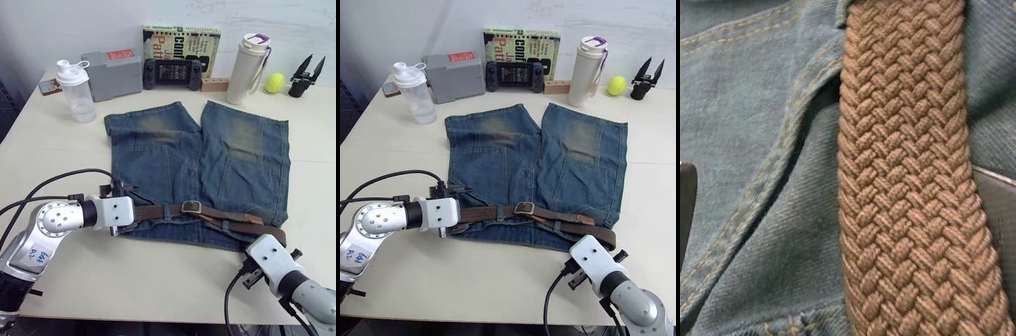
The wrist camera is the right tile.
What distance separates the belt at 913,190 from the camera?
9.0 centimetres.

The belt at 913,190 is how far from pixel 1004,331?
3.2 centimetres.

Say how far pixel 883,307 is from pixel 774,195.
5.3 centimetres.

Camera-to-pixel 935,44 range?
10.5 centimetres.

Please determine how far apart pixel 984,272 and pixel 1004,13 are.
6.2 centimetres.

